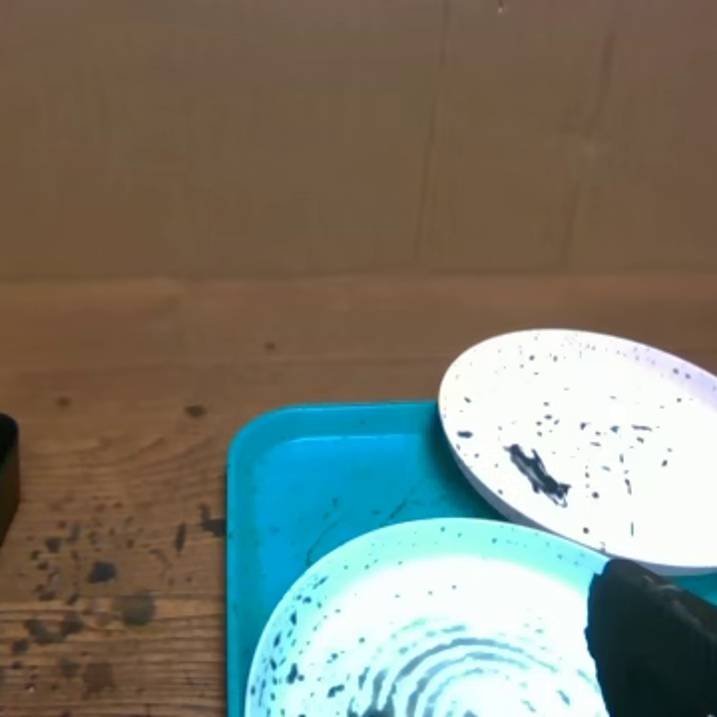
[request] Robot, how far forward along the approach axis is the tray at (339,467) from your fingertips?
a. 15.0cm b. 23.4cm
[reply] b. 23.4cm
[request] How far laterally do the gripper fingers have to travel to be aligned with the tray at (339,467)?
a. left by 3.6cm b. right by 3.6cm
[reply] b. right by 3.6cm
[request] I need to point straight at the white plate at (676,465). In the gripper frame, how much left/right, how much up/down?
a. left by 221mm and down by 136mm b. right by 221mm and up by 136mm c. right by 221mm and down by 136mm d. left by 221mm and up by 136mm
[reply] c. right by 221mm and down by 136mm
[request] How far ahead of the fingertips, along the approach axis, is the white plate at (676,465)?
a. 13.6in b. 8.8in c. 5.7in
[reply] b. 8.8in
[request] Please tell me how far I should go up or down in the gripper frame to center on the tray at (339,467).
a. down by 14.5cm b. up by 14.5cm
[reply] a. down by 14.5cm
